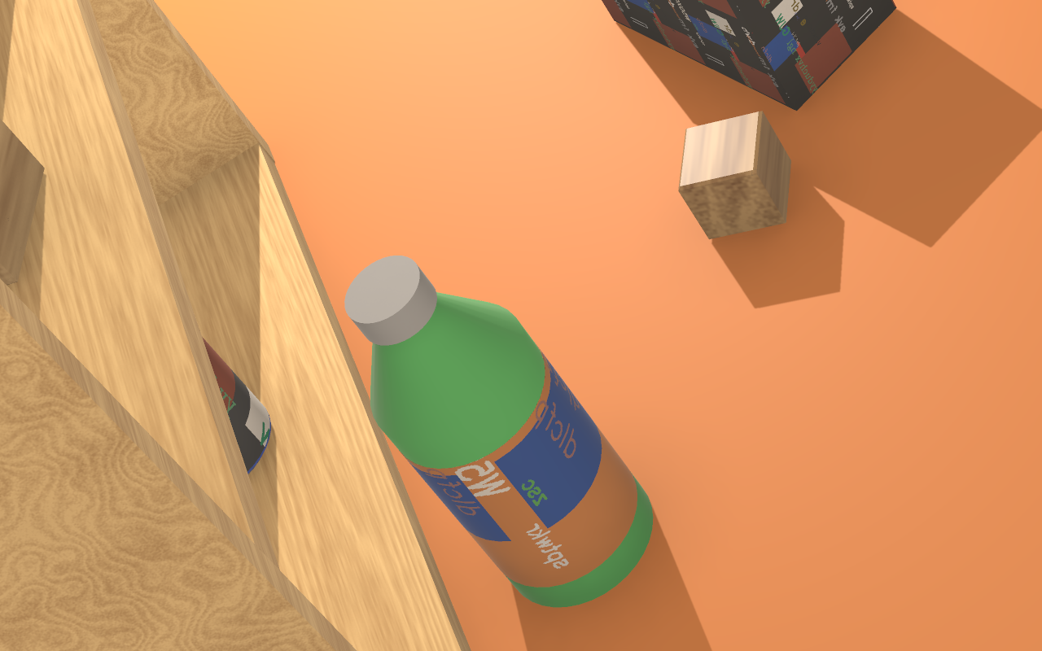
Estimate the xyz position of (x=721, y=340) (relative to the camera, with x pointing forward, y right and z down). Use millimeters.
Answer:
(1014, 81, 6)

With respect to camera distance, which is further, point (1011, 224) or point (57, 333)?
point (1011, 224)

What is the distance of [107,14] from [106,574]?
478 millimetres

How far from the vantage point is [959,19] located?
1065 millimetres

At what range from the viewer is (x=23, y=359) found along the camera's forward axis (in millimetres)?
664

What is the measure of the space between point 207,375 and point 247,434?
23.5 cm

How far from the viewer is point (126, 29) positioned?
1151mm

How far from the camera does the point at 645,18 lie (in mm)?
1131

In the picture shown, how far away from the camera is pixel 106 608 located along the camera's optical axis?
73.0 centimetres

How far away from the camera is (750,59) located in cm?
106.9

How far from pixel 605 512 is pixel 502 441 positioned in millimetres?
67

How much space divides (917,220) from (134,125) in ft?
1.280

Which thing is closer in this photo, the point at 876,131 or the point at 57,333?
the point at 57,333

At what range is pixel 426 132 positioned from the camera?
3.882 ft

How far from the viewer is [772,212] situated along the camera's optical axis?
103.2 cm

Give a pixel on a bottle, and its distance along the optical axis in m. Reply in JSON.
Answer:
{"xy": [498, 436], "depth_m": 0.892}

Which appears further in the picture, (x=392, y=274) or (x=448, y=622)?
(x=448, y=622)

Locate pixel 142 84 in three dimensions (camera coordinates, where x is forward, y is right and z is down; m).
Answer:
(1.172, -0.178, -0.113)
